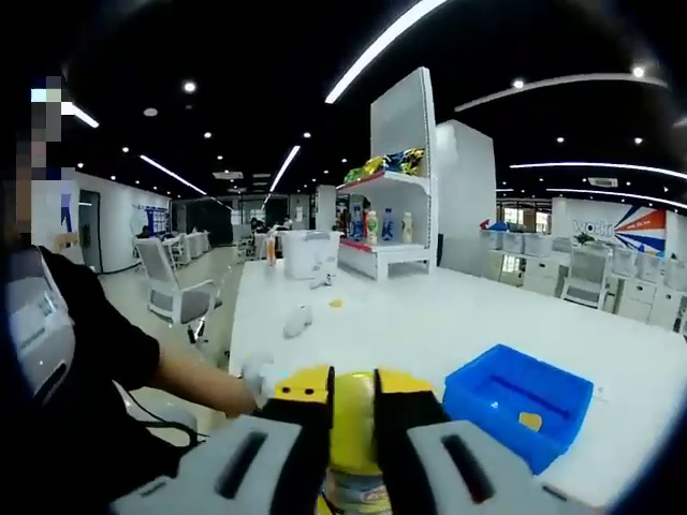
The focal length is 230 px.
the box located at <517, 402> z-depth (m)	0.257
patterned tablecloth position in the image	Patterned tablecloth not visible
camera range to the surface at <229, 225> (m)	6.289
the surface at <280, 212> to the surface at <509, 423> depth separation (m)	6.199
